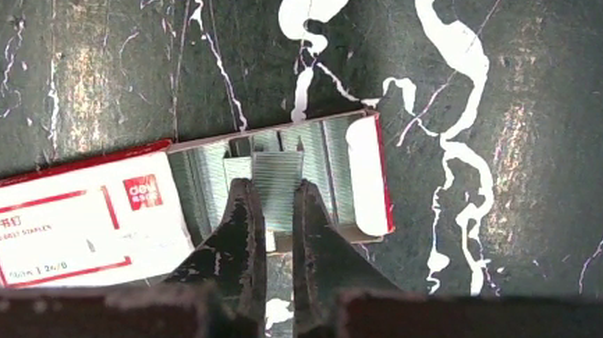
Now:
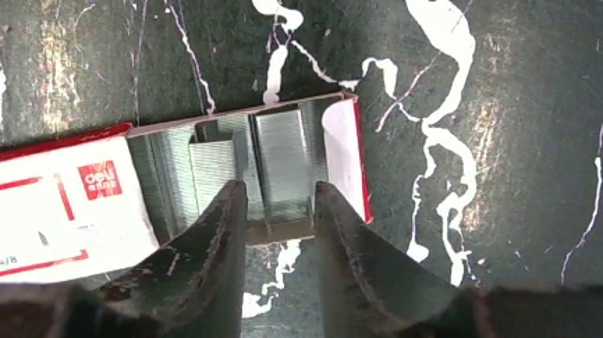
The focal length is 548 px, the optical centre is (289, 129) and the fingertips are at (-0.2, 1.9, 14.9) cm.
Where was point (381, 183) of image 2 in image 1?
[403, 195]
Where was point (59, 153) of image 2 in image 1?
[106, 168]
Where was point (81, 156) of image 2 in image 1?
[126, 170]
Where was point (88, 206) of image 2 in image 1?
[132, 216]
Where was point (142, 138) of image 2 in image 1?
[181, 153]
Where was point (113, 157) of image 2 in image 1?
[155, 171]
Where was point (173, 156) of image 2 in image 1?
[208, 170]
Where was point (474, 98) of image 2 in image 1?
[489, 113]
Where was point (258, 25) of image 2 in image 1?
[286, 49]
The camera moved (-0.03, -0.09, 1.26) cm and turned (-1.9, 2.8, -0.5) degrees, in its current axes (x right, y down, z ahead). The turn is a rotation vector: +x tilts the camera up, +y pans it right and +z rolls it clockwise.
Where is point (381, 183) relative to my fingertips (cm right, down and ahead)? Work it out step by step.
Match in image 1: (403, 195)
Lens distortion: small
With the camera's turn undone = (403, 195) rotated by (1.9, -2.8, 0.5) degrees = (374, 177)
Shift in x = 374 − 381 = -7 px, too small to triangulate
Depth ≈ 16.5 cm
Right of the camera = (x − centre x) × depth / focal length = (381 − 289) × 16.5 / 548 = 2.8 cm
Down from the camera = (y − centre y) × depth / focal length = (183 − 129) × 16.5 / 548 = 1.6 cm
Offset = (right, down, depth) − fingertips = (2.8, 1.6, 16.5) − (-0.2, 1.9, 14.9) = (3.0, -0.3, 1.6) cm
Between the fingers? maybe
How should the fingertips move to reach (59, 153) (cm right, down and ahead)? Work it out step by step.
Match in image 1: (106, 168)
Lens distortion: small
With the camera's turn undone = (106, 168) rotated by (1.9, -2.8, 0.5) degrees = (76, 149)
Shift in x = 76 − 59 = 17 px
Pixels from centre = 76 − 289 = -213 px
Depth = (focal length × move right − pixels from centre × move ahead) / shift = (548 × (-0.03) − (-213) × 1.26) / 17 = (-16.44 − (-268.38)) / 17 = 251.94 / 17 = 14.8 cm
Right of the camera = (x − centre x) × depth / focal length = (59 − 289) × 14.8 / 548 = -6.2 cm
Down from the camera = (y − centre y) × depth / focal length = (153 − 129) × 14.8 / 548 = 0.6 cm
Offset = (right, down, depth) − fingertips = (-6.2, 0.6, 14.8) − (-0.2, 1.9, 14.9) = (-6.0, -1.3, -0.1) cm
Between the fingers? no
